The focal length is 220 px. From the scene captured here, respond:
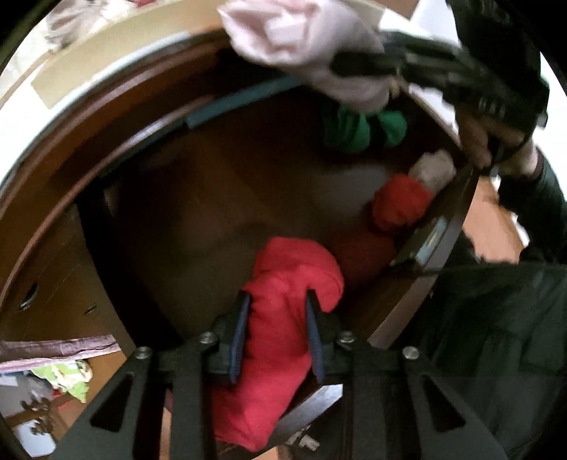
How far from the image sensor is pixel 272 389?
79mm

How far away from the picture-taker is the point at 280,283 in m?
0.113

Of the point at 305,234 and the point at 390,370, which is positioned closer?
the point at 390,370

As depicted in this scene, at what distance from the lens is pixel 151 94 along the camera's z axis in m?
0.097

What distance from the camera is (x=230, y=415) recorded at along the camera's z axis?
67 millimetres

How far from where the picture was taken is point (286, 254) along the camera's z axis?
0.135 m

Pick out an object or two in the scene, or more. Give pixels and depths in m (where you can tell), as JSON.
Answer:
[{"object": "green roll", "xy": [354, 129]}, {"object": "pale roll", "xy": [434, 170], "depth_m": 0.172}, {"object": "open wooden drawer", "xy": [148, 149], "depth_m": 0.201}]

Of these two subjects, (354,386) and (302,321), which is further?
(302,321)

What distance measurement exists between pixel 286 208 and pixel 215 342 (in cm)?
15.4

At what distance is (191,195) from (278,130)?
0.413ft

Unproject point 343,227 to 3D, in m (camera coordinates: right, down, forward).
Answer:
(0.066, -0.015, 0.210)

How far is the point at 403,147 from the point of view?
0.835 ft

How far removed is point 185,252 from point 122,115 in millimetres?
127

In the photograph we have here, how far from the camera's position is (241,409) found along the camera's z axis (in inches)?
2.74

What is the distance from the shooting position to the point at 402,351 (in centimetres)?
6.4

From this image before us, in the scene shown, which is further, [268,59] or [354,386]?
[268,59]

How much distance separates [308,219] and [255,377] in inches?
6.13

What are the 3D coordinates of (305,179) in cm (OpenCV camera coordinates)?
(2.9, -6.5, 21.9)
